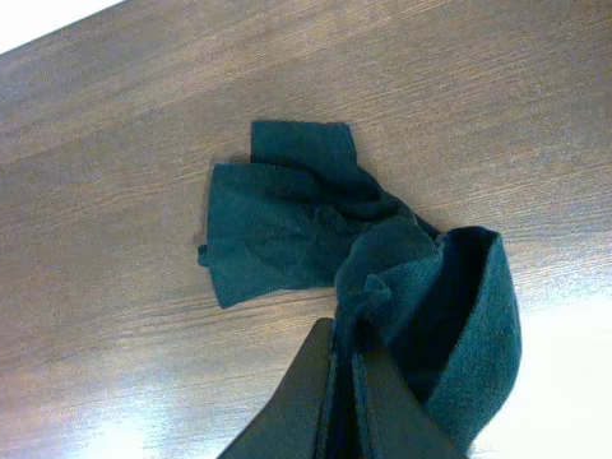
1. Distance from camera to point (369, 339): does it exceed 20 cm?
nope
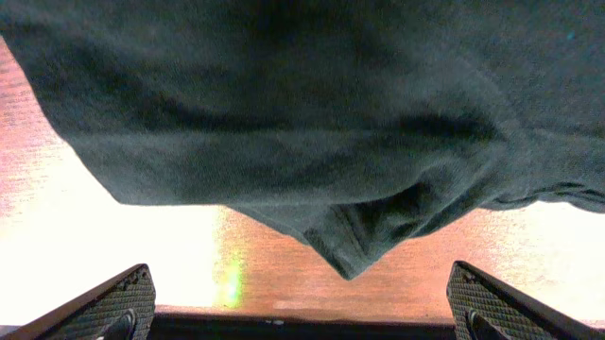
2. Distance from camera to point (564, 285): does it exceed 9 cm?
yep
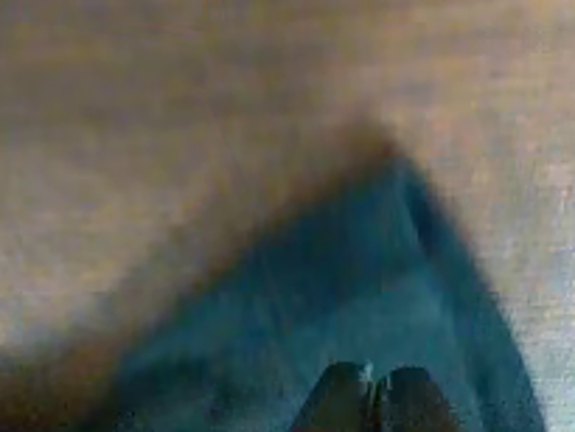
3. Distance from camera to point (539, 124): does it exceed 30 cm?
nope
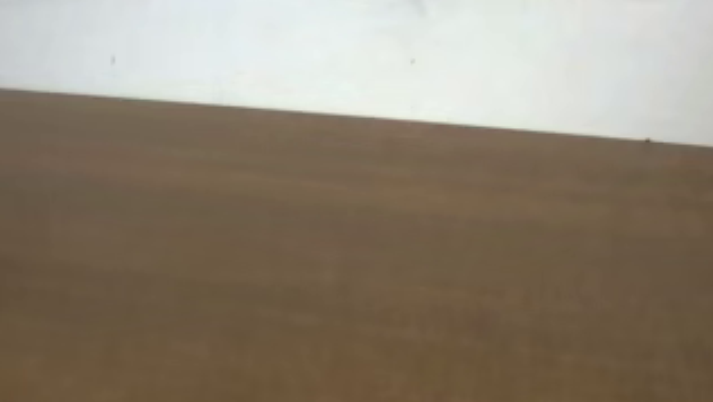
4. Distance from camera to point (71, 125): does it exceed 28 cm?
yep
